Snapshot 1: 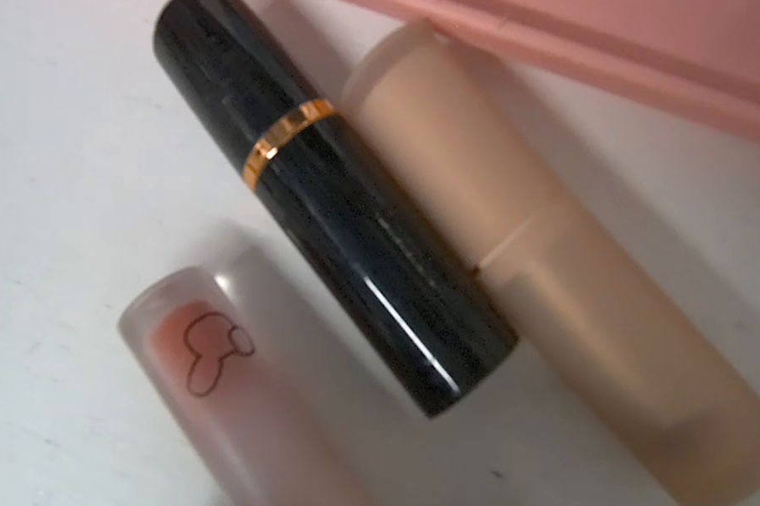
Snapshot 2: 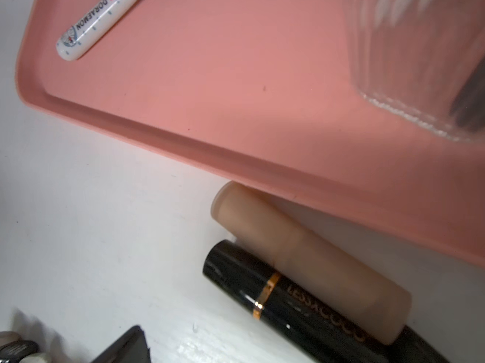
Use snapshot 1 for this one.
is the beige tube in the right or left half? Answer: right
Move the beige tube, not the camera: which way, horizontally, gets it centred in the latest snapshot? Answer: left
